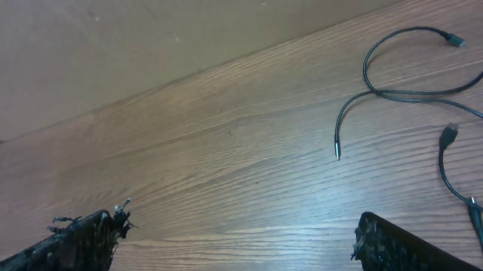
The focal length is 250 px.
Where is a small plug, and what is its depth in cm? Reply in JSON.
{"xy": [456, 41], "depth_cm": 40.0}
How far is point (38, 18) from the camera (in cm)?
44.4
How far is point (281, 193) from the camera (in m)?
0.434
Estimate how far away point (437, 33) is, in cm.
42.4
